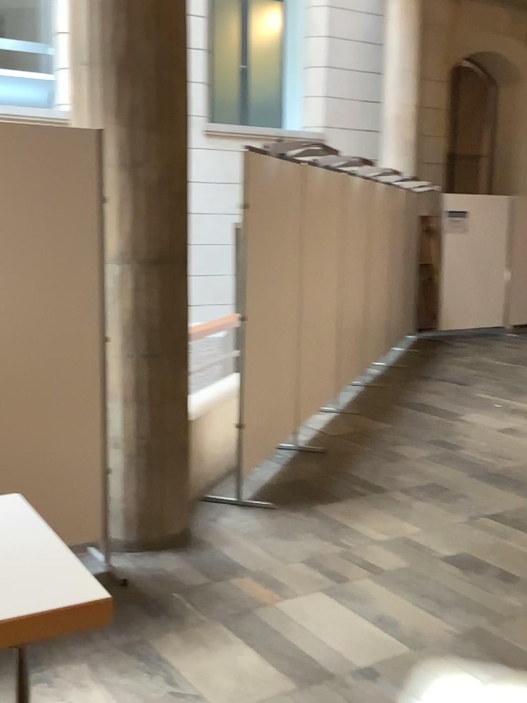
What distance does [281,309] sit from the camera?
4.99 m

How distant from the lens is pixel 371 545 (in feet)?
14.0

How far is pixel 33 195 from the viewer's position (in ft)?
11.6

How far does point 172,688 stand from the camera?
9.58 feet

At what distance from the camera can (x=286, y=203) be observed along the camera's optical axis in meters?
4.88

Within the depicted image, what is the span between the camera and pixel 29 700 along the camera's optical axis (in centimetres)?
285

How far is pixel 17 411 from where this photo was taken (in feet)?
11.9

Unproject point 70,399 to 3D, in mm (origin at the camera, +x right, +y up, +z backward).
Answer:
(-834, -205, -3759)

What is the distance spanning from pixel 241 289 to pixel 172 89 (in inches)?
46.2

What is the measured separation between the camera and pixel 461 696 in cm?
289

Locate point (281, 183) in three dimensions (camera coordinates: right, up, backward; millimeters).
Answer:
(103, 934, -4810)

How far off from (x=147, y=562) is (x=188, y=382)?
90 cm

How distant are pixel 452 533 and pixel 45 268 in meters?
2.39

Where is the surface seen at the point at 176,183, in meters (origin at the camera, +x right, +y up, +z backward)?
(-0.40, 0.77, -3.95)

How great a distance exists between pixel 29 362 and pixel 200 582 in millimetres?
1196

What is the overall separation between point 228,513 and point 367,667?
5.59 ft

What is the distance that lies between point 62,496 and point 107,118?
5.47 ft

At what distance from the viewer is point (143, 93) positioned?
382 centimetres
